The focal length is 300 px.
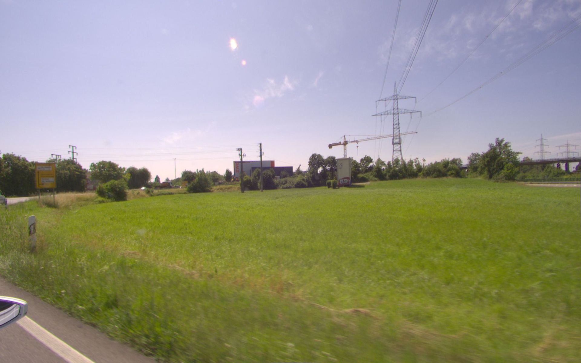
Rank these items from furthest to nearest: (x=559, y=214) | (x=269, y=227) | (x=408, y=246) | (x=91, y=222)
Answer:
1. (x=91, y=222)
2. (x=559, y=214)
3. (x=269, y=227)
4. (x=408, y=246)

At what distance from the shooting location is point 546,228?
532 inches

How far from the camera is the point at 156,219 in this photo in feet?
72.2

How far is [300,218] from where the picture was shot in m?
20.5

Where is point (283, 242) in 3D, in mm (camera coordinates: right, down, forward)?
(-277, 2041, 11338)

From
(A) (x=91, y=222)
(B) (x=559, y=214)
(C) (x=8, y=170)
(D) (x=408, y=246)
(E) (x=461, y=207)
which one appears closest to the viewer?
(D) (x=408, y=246)

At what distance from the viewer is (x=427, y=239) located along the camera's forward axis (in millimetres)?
11083

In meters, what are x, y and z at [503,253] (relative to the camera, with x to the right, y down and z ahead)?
(6.73, 2.01, 9.39)

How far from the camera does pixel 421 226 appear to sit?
15.5m

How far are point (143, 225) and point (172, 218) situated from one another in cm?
243

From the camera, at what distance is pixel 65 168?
247 feet

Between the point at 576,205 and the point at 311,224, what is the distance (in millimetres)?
22521

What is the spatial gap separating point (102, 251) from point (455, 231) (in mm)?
13168

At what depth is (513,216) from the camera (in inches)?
679

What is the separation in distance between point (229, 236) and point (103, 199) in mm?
53007

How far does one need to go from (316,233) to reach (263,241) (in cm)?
257

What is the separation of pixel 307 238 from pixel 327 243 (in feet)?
4.44

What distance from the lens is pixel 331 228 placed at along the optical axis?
1555cm

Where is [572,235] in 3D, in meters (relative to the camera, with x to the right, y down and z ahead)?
(10.99, 1.83, 11.59)

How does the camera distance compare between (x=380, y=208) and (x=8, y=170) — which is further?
(x=8, y=170)

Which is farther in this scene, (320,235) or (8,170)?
(8,170)

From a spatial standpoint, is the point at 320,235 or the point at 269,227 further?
the point at 269,227

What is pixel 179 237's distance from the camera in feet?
46.1
